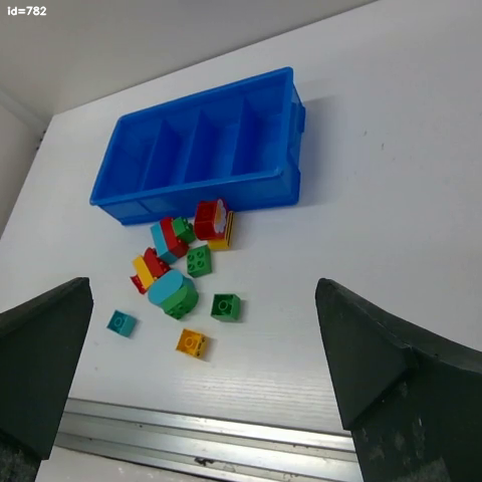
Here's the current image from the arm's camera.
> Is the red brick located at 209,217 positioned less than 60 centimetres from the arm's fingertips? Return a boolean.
True
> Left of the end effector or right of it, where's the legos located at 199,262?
Left.
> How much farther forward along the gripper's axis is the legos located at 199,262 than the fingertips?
Approx. 26.4 centimetres.
